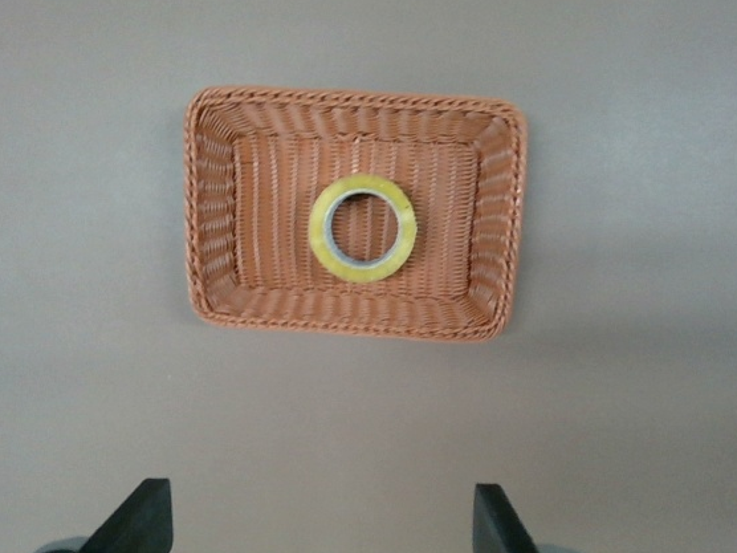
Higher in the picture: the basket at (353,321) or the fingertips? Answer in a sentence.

The basket at (353,321) is higher in the picture.

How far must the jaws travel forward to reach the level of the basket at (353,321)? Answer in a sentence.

Counting only the direction the gripper points, the basket at (353,321) is ahead of the jaw tips by 40.0 centimeters.

